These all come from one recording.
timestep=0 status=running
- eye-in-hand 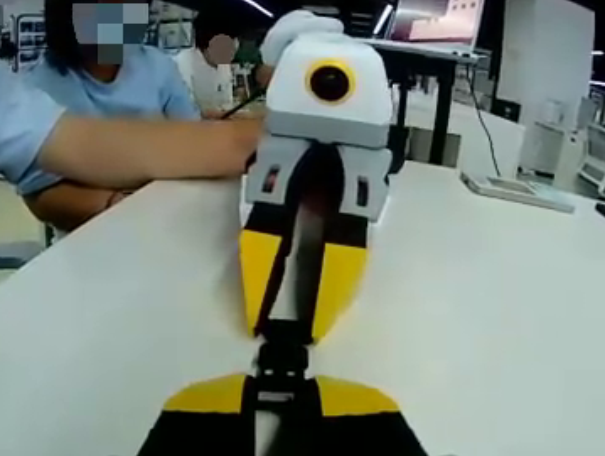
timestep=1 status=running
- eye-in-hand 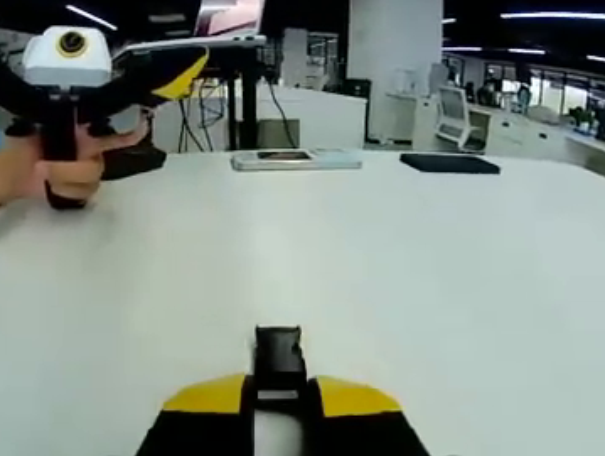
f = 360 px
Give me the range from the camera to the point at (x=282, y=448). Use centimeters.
10.0 cm, roughly.

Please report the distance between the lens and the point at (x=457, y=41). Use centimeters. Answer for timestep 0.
I'd estimate 57.5 cm.

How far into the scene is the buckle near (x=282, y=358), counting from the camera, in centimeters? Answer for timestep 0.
Maybe 13.5 cm.

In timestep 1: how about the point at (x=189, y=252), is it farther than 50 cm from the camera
no

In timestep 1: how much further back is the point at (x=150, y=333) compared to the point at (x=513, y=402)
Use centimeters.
It's 3.4 cm deeper.

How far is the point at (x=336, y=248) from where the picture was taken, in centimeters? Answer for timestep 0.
16.7 cm.

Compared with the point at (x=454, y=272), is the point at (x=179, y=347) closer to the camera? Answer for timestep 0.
yes

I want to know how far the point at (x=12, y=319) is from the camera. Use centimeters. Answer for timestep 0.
That's 13.1 cm.

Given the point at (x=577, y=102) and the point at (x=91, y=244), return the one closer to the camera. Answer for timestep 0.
The point at (x=91, y=244) is closer to the camera.

